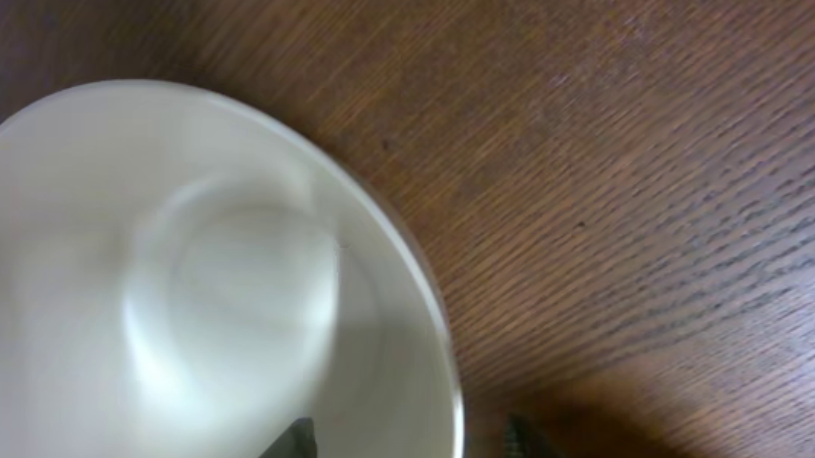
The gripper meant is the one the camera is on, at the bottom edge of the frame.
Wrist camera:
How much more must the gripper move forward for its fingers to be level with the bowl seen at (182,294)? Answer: 11.3 cm.
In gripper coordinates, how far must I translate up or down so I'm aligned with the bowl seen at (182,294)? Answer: Down 2.8 cm.
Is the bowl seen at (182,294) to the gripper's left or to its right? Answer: Left.
